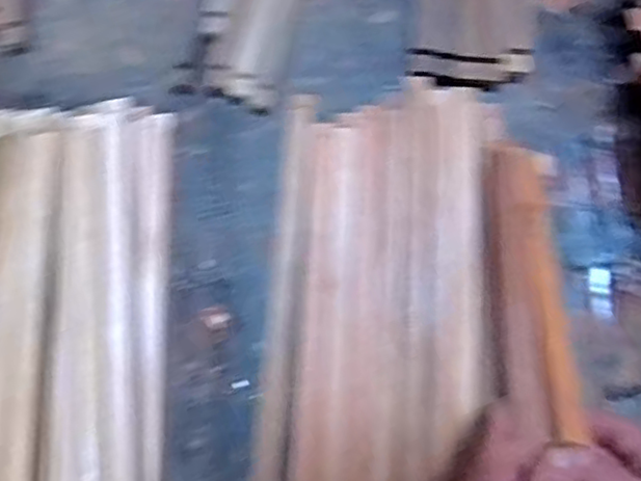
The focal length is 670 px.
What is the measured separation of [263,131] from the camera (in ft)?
1.992

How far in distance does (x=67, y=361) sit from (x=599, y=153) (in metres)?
0.475

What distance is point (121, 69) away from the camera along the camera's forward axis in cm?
64.7

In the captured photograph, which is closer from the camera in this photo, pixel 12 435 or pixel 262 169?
pixel 12 435

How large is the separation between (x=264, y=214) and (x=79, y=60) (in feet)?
0.805

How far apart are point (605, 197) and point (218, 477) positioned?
398 millimetres

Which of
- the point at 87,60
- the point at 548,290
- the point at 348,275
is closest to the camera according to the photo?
the point at 548,290

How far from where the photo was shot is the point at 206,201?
0.612 m

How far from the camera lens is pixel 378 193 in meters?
0.567

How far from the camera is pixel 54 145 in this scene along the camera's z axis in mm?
564

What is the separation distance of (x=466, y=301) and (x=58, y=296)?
0.327m

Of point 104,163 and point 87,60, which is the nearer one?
point 104,163

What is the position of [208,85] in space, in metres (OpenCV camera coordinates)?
(-0.104, -0.144, 0.610)

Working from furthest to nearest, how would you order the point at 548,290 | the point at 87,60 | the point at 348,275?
the point at 87,60 → the point at 348,275 → the point at 548,290

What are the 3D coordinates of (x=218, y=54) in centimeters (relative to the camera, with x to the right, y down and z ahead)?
(-9.5, -17.3, 61.0)

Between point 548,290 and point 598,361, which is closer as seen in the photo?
point 548,290

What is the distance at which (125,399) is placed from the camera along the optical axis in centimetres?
53.9

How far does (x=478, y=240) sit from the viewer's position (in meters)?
0.549

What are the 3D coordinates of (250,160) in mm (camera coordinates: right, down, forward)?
(-64, -75, 612)

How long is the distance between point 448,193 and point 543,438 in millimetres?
206

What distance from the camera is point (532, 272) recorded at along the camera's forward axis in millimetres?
510

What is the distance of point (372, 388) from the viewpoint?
0.542 m

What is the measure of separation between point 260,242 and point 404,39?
22.5 centimetres
